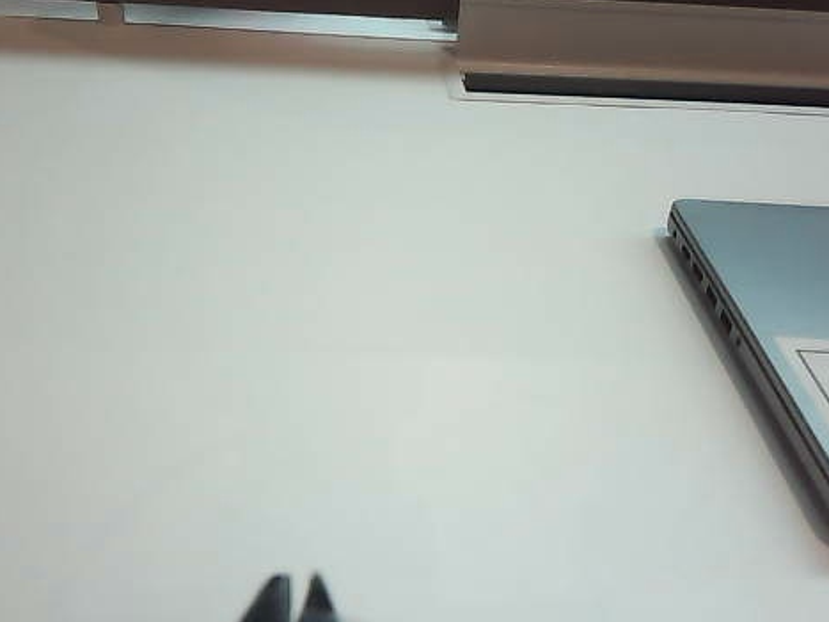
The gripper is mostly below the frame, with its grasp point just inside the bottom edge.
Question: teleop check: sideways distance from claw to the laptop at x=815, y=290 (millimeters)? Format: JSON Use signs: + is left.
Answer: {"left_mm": -216}

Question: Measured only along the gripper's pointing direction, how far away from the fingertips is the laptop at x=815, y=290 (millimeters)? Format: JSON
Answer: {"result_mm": 273}

